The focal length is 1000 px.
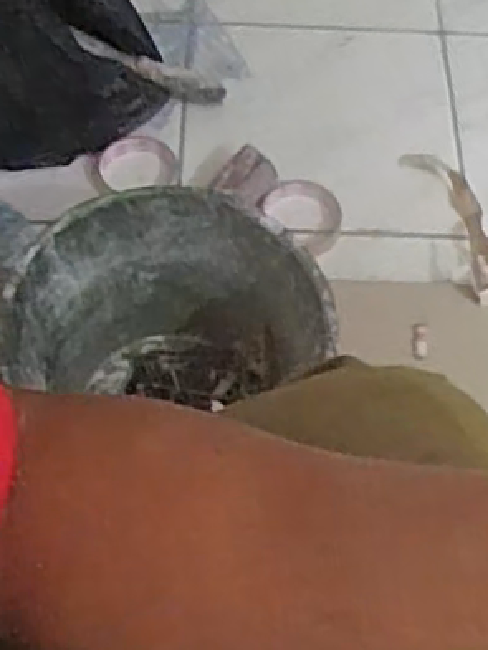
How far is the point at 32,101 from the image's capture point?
101.3cm

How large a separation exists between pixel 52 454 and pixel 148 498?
4.5 centimetres

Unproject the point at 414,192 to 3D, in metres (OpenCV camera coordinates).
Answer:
(0.179, -0.139, 1.040)

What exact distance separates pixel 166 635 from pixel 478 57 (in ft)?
3.226

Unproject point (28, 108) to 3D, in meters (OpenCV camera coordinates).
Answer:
(-0.223, -0.224, 1.019)

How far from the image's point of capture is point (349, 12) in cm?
115.4

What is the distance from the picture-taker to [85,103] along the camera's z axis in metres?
1.005

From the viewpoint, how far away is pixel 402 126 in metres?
1.073

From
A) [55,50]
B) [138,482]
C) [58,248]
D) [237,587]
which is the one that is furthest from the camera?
[55,50]

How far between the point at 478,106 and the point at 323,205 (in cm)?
23.7

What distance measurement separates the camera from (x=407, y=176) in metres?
1.051

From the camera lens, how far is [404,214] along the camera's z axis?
1.030 meters

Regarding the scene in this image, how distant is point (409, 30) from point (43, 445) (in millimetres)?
935

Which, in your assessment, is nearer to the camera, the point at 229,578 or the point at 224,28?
the point at 229,578

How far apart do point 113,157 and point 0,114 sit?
0.125 m

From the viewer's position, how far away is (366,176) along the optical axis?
1055 mm

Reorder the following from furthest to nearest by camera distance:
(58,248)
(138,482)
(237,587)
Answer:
(58,248), (138,482), (237,587)

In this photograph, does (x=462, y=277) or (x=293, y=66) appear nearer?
(x=462, y=277)

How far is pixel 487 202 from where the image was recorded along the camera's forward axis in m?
1.038

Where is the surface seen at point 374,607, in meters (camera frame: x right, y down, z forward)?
(0.036, 0.077, 0.285)

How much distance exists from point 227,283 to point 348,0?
1.598 ft

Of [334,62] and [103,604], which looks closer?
[103,604]

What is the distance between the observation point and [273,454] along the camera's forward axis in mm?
331
